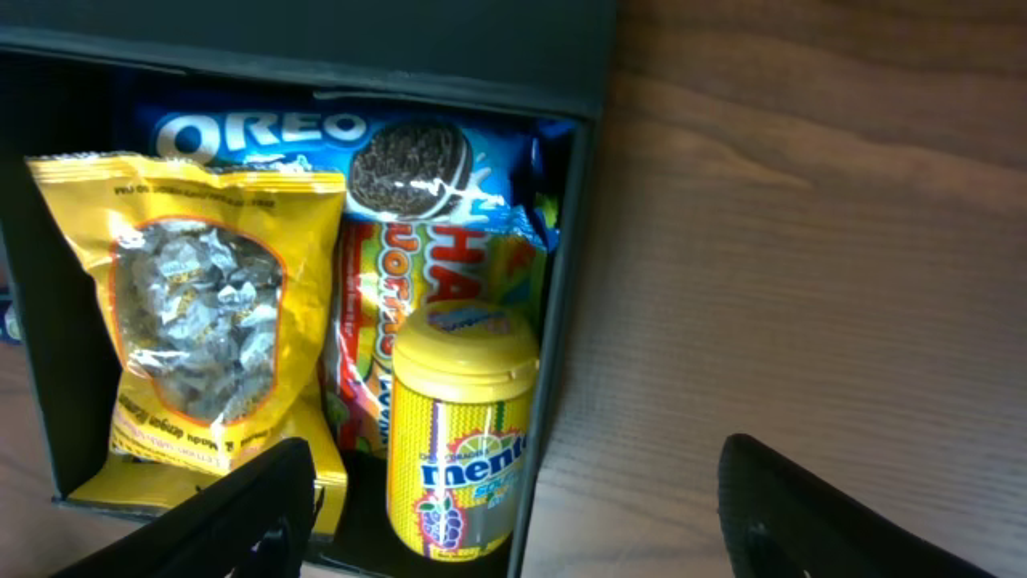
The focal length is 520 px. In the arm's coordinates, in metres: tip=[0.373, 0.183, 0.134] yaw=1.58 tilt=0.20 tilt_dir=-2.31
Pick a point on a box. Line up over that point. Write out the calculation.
Box: pixel (507, 56)
Spot straight below the gripper: (542, 341)
Gap right in the image ≈ -0.011 m
Gap up in the image ≈ 0.079 m
Image right, in the arm's axes = (cos(yaw), sin(yaw)) = (cos(1.58), sin(1.58)) = (-0.009, 1.000)
Image up, in the arm's axes = (-sin(yaw), cos(yaw)) = (-1.000, -0.009)
Move = gap right × image right + gap up × image up = -0.011 × (-0.009, 1.000) + 0.079 × (-1.000, -0.009) = (-0.079, -0.012) m
Target = tip + move = (0.373, 0.183) + (-0.079, -0.012) = (0.294, 0.171) m
Length of the move = √((-0.079)² + (-0.012)²) = 0.080 m
Lined up before moving (within 0.02 m)? 0.080 ≥ 0.02, so no
